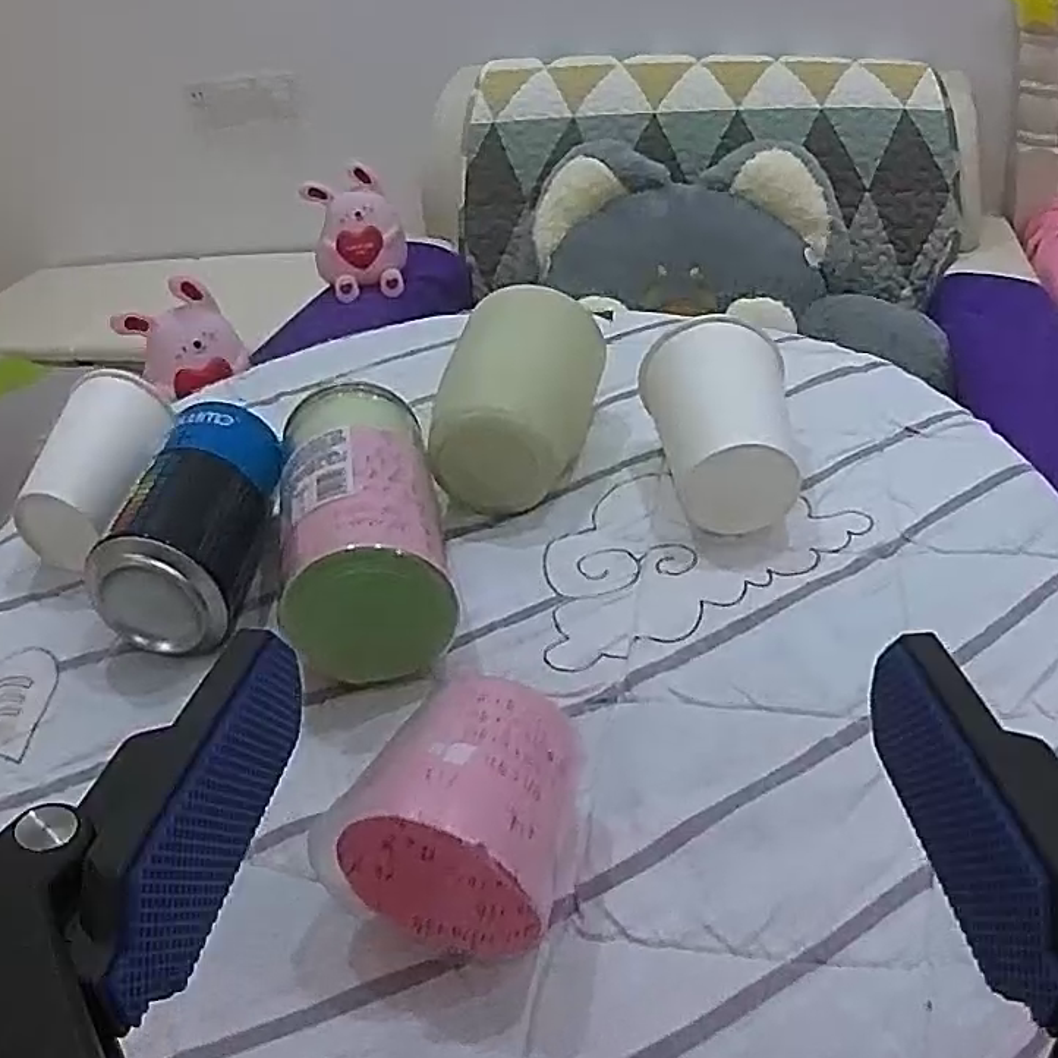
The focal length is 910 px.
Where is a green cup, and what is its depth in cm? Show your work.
Location: (516, 394)
Opposite edges: (439, 379), (589, 426)
Span in pixels = √((589 - 439)² + (426 - 379)²) = 157 px
Actual span ≈ 7.4 cm
Depth = focal length × actual span / span in pixels = 910 × 7.4 / 157 = 42.9 cm
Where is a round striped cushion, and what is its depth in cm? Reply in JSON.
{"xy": [745, 945], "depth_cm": 21.7}
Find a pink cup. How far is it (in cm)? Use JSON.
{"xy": [457, 821], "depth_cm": 20.2}
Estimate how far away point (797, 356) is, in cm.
52.7
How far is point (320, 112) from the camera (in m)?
1.428
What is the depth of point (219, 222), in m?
1.593
